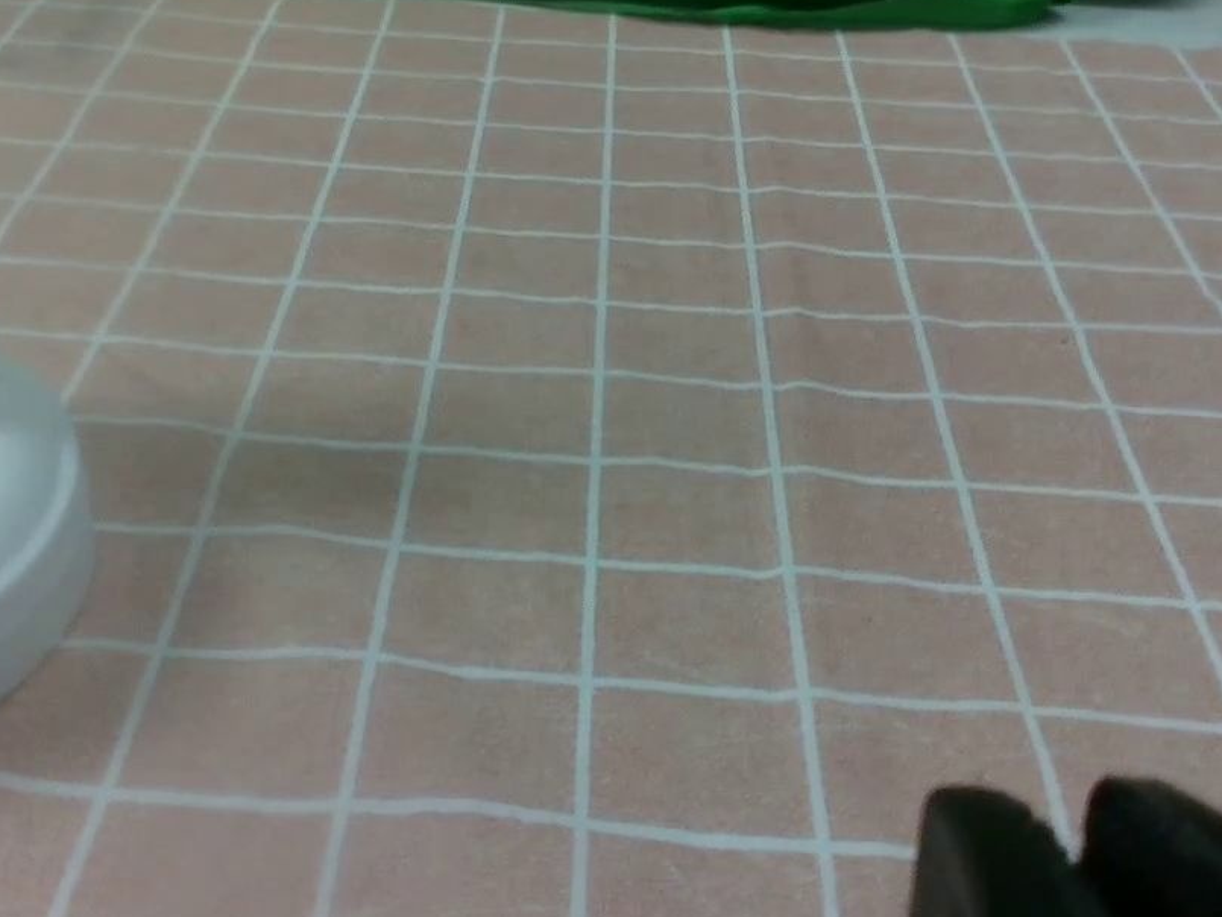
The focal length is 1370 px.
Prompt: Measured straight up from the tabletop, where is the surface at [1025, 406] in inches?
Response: 0.0

